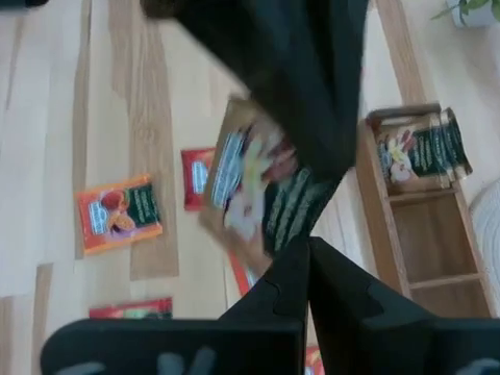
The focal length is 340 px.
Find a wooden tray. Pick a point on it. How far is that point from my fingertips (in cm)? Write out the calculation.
Where the fingertips would meet: pixel (306, 247), depth ~ 10.9 cm
Wooden tray: pixel (420, 222), depth ~ 33.9 cm
Forward = object depth - fingertip depth = 33.9 - 10.9 = 23.0 cm
Right of the fingertips ~ 13.7 cm
Down from the fingertips ~ 1.4 cm
Total distance = sqrt(forward**2 + right**2 + down**2) = sqrt(23.0**2 + 13.7**2 + 1.4**2) = 26.8 cm
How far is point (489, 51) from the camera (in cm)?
41.3
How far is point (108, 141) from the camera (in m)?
0.356
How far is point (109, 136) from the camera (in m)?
0.357
